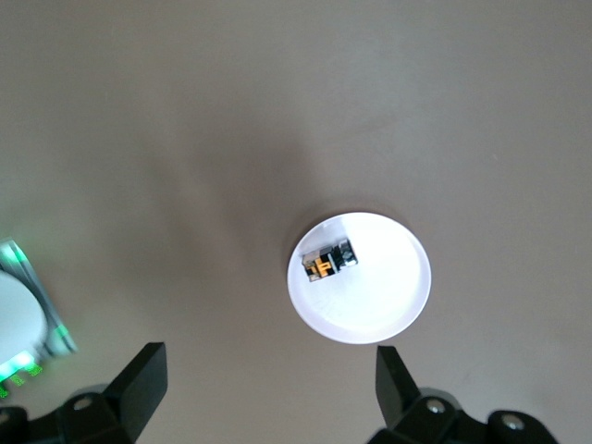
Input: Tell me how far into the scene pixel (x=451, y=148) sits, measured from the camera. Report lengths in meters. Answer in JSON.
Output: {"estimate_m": 0.433}
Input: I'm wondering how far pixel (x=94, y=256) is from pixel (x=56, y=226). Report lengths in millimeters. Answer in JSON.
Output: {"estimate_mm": 69}
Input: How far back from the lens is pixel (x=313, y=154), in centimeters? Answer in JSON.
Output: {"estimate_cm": 45.2}
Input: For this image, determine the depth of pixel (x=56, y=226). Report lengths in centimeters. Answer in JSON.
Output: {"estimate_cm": 51.6}
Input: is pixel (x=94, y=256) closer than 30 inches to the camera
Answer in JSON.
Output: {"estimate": true}
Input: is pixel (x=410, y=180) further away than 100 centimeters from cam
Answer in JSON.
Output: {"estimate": false}
